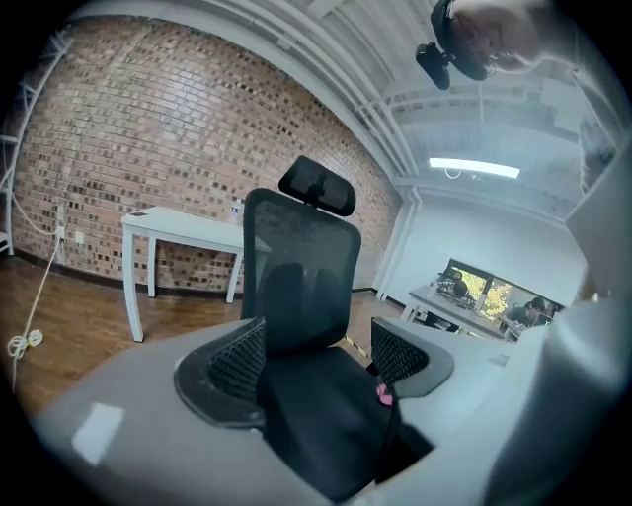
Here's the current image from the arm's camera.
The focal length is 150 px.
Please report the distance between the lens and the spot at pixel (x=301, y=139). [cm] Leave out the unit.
133.6
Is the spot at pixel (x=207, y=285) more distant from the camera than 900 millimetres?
Yes.
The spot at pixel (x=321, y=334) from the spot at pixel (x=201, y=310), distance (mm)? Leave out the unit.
1112
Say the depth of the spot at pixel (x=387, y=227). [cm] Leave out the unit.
309.1
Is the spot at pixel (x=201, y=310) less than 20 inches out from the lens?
No.
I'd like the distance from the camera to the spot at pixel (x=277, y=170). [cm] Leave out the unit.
130.7
